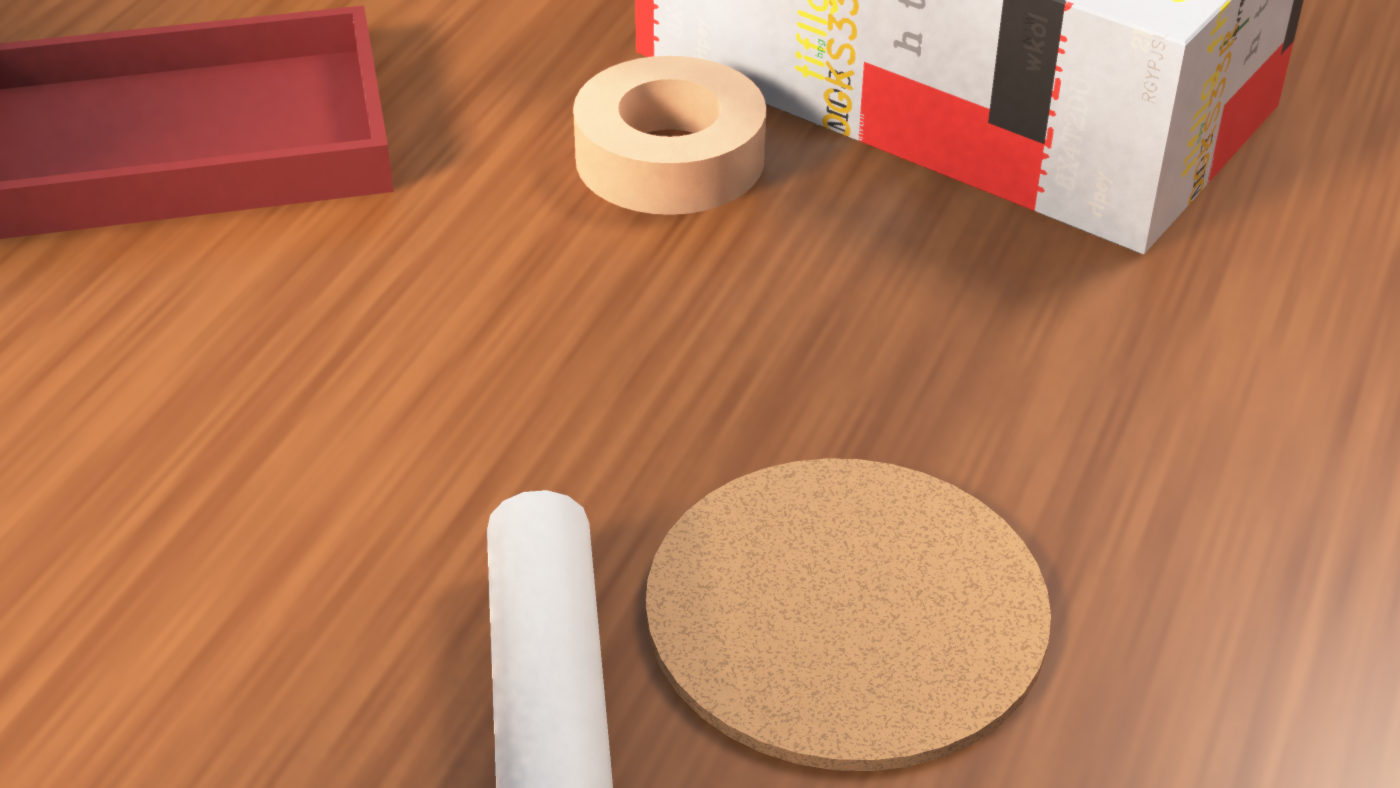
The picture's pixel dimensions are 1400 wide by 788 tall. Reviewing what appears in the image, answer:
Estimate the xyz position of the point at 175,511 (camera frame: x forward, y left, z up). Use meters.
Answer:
(0.502, 0.134, -0.030)

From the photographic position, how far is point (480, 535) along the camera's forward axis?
49.6 centimetres

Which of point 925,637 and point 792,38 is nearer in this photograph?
point 925,637

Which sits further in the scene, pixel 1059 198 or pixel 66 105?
pixel 66 105

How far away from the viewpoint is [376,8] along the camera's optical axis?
687 mm

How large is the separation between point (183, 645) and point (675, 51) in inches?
10.99

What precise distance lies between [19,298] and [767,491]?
22.9 centimetres

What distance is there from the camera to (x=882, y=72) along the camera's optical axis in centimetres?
60.5

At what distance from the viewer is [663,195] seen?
59.3 centimetres

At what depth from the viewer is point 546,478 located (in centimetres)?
51.2

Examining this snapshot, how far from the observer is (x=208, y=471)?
20.21 inches

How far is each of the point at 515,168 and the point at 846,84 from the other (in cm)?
10.7

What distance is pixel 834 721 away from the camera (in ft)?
1.469

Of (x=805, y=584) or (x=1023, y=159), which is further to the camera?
(x=1023, y=159)

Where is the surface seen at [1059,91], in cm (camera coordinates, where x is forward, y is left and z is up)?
(56.9, -10.4, 8.8)

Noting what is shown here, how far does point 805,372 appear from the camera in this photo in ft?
1.784

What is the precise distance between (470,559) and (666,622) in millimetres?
55
